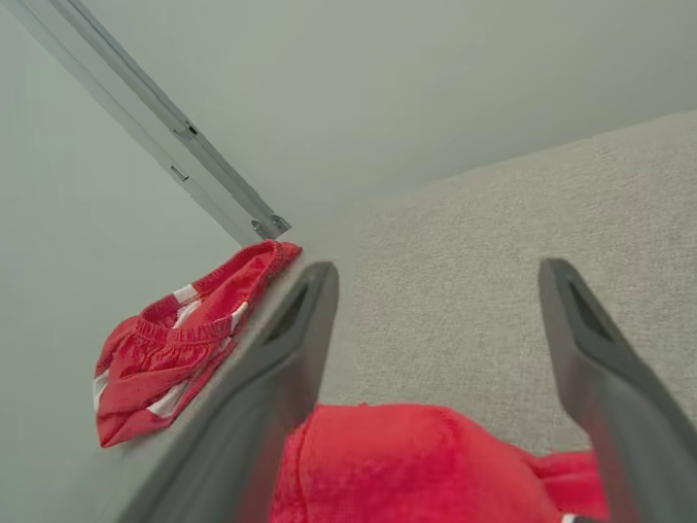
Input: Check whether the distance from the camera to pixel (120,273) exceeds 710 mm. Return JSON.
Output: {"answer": true}
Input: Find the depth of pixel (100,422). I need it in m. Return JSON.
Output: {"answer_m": 0.489}
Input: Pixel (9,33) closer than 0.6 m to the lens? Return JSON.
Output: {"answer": false}
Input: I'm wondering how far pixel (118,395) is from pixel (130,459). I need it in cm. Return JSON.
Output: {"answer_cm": 5.6}
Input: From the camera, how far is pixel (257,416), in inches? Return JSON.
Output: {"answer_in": 3.0}
